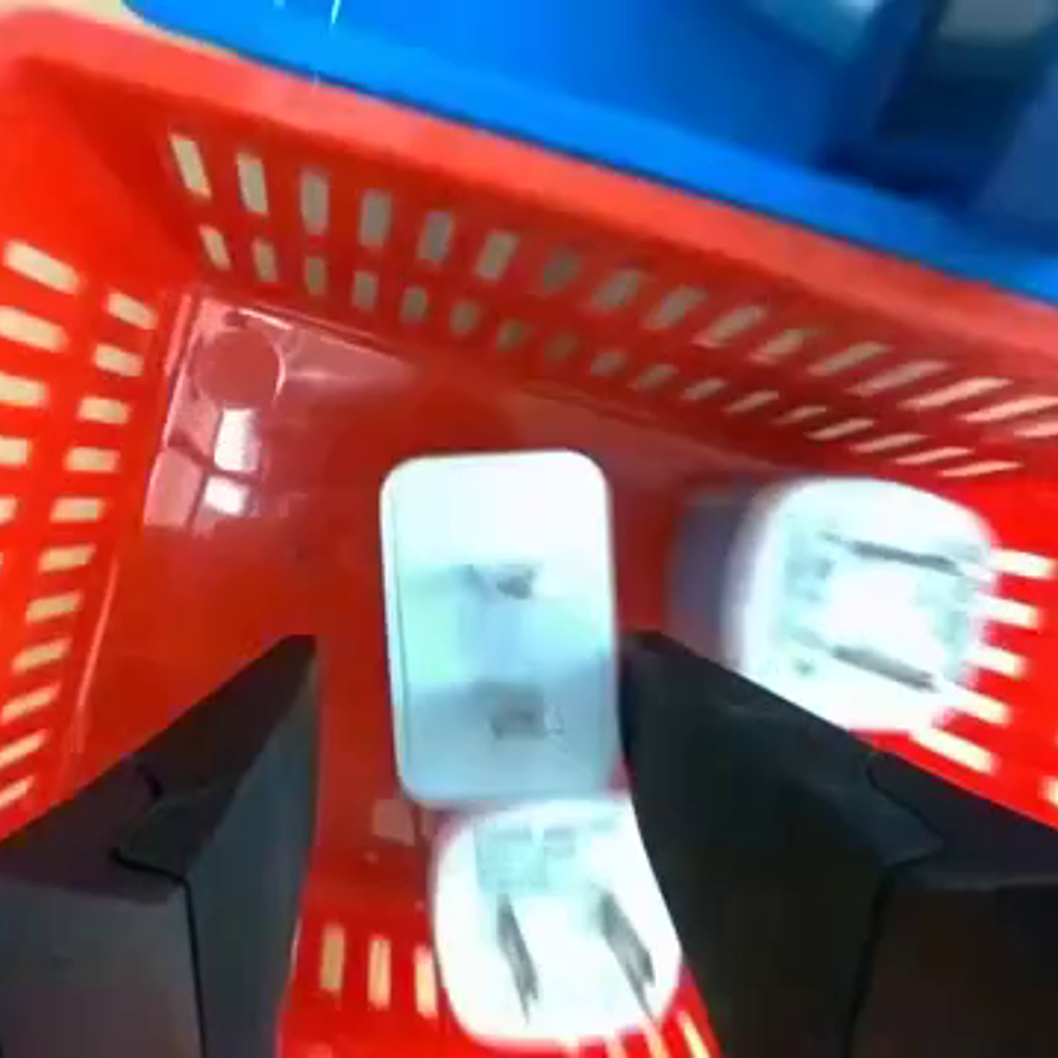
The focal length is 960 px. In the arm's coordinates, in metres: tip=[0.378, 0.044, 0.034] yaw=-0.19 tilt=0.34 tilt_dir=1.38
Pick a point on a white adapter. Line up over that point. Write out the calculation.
White adapter: pixel (489, 601)
Going straight down, the gripper lands at: (491, 681)
Error right in the image ≈ -0.001 m
Error up in the image ≈ 0.010 m
Image right, in the arm's axes = (cos(yaw), sin(yaw)) = (cos(-0.19), sin(-0.19)) = (0.982, -0.189)
Image up, in the arm's axes = (-sin(yaw), cos(yaw)) = (0.189, 0.982)
Move = error right × image right + error up × image up = -0.001 × (0.982, -0.189) + 0.010 × (0.189, 0.982) = (0.001, 0.010) m
New position = tip + move = (0.378, 0.044) + (0.001, 0.010) = (0.379, 0.054) m
Distance to move = √(0.001² + 0.010²) = 0.010 m
Lined up to begin with (within 0.02 m)? 0.010 < 0.02, so yes
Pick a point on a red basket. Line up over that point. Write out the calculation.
Red basket: pixel (22, 442)
Going straight down, the gripper lands at: (491, 681)
Error right in the image ≈ -0.055 m
Error up in the image ≈ 0.027 m
Image right, in the arm's axes = (cos(yaw), sin(yaw)) = (cos(-0.19), sin(-0.19)) = (0.982, -0.189)
Image up, in the arm's axes = (-sin(yaw), cos(yaw)) = (0.189, 0.982)
Move = error right × image right + error up × image up = -0.055 × (0.982, -0.189) + 0.027 × (0.189, 0.982) = (-0.049, 0.037) m
New position = tip + move = (0.378, 0.044) + (-0.049, 0.037) = (0.329, 0.081) m
Distance to move = √((-0.049)² + 0.037²) = 0.061 m
Lined up to begin with (within 0.02 m)? 0.061 ≥ 0.02, so no
